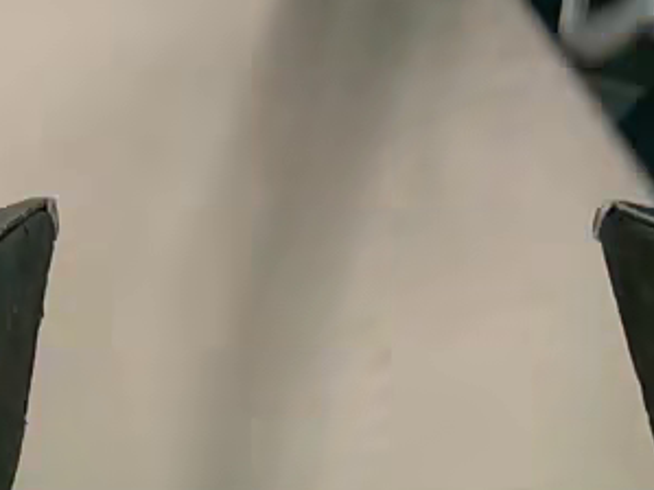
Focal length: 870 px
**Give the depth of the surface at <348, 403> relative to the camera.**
approximately 7.8 in

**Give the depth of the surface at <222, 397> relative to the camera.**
approximately 7.4 in

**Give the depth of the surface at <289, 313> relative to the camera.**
approximately 8.2 in

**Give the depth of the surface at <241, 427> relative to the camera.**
approximately 7.3 in

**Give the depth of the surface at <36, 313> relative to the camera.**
approximately 3.7 in

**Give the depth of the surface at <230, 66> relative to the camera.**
approximately 9.9 in

